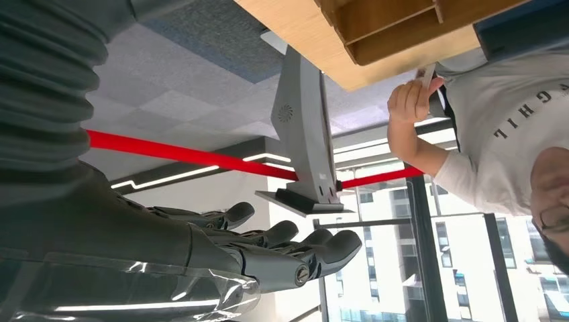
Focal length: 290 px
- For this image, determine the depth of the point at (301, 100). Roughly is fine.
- The depth is 146cm.
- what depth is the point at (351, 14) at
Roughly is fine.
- Around 33cm.
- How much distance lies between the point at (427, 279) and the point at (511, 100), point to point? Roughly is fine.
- That's roughly 286cm.
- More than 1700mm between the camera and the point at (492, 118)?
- no
